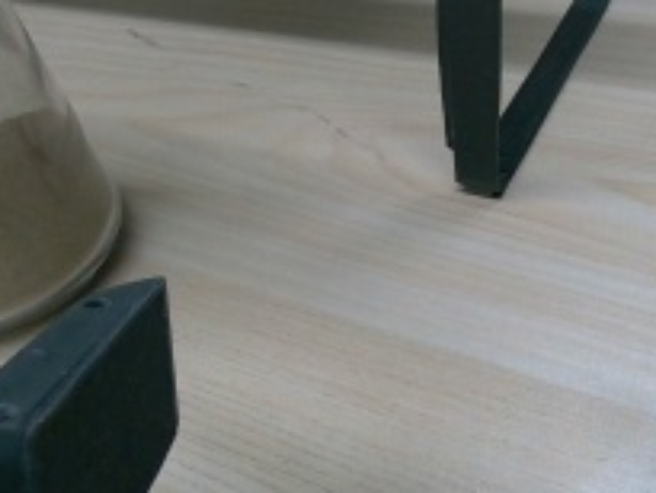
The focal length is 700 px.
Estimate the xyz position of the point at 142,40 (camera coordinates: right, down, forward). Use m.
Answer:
(-0.047, -0.052, 0.182)

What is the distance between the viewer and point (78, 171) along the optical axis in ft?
0.36

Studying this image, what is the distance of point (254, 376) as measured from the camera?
0.10 metres

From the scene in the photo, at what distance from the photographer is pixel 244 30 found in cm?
17.7

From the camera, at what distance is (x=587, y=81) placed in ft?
0.45

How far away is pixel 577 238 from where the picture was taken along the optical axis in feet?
0.34

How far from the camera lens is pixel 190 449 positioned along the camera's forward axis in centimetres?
8.8

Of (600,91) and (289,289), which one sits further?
(600,91)

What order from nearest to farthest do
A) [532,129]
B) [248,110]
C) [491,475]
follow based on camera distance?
[491,475] < [532,129] < [248,110]

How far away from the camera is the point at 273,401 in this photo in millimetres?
92

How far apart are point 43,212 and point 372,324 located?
5.0 cm

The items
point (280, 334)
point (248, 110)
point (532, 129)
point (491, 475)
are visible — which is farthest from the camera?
point (248, 110)

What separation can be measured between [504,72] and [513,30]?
0.02 meters

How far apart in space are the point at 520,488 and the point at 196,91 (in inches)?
4.46

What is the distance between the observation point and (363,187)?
12.3 cm

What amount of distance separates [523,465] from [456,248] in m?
0.04

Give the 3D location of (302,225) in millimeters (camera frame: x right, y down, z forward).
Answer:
(-4, -3, 118)

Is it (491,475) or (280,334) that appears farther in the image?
(280,334)

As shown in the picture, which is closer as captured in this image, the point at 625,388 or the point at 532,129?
the point at 625,388

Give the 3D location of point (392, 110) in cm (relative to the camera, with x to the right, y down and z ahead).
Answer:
(1.3, -2.7, 13.9)

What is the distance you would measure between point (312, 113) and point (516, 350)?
72 mm

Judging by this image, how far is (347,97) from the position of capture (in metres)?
0.14

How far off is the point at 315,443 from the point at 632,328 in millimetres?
45
